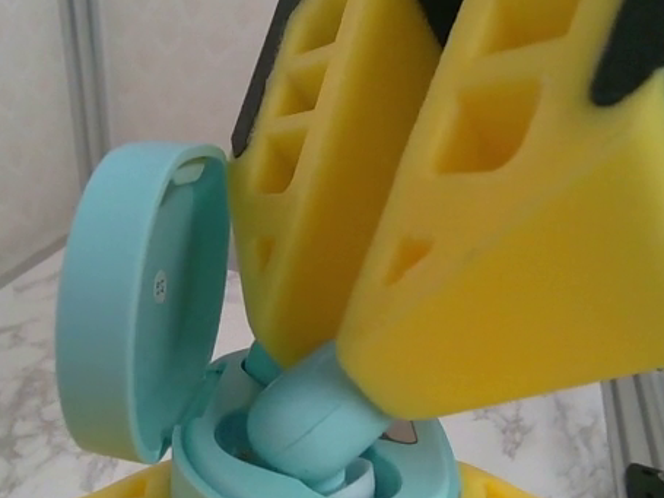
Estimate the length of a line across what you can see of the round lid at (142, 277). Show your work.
Real size: about 3.6 cm
Endpoints: (117, 456), (162, 144)
Size in pixels = sqrt((162 - 117)^2 + (456 - 144)^2) = 315 px
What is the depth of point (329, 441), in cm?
6.6
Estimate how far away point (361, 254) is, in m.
0.080
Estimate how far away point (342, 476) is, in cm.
7.0
